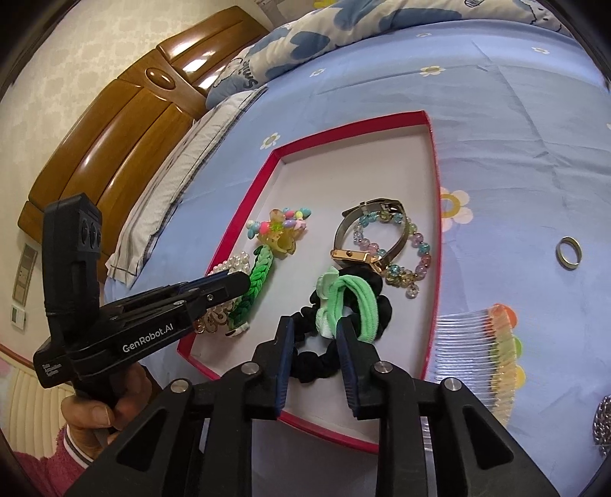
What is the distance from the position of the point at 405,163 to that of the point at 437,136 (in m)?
0.056

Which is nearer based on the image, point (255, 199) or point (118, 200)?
point (255, 199)

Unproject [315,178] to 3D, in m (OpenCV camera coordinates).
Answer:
(0.006, -0.099, 0.262)

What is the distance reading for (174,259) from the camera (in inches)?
14.64

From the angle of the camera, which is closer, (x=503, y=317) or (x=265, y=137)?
(x=503, y=317)

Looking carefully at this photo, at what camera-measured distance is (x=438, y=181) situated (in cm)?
14.8

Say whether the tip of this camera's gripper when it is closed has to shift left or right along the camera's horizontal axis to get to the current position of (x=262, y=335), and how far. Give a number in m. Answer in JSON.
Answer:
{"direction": "left", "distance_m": 0.041}

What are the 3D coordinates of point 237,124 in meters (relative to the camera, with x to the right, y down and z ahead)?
(-0.219, -0.417, 0.596)

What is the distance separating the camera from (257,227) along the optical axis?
0.707ft

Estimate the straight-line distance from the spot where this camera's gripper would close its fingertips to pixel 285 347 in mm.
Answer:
34

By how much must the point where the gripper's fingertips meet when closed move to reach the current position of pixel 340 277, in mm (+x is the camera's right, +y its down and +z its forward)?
(17, -28, 14)

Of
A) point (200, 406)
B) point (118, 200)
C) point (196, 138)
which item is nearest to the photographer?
point (200, 406)

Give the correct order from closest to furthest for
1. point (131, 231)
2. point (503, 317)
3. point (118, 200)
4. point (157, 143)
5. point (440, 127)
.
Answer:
point (503, 317) → point (440, 127) → point (131, 231) → point (118, 200) → point (157, 143)

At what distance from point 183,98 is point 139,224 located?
75.2 cm

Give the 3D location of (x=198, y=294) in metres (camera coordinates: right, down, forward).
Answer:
(-0.075, 0.020, 0.145)

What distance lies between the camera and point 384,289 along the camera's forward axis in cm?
15.7

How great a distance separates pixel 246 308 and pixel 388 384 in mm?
158

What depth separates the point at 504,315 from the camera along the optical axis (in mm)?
97

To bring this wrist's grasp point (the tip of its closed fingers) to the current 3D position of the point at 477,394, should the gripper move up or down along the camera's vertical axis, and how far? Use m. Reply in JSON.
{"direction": "down", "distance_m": 0.037}

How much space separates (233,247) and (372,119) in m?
0.216

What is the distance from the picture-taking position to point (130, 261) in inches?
19.01

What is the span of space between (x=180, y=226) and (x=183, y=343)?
12.21 inches

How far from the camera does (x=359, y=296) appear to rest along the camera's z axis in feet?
0.439

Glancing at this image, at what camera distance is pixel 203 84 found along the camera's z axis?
837 millimetres

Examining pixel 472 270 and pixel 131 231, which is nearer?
pixel 472 270

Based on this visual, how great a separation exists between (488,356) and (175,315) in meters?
0.179

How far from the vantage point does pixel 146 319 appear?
101 millimetres
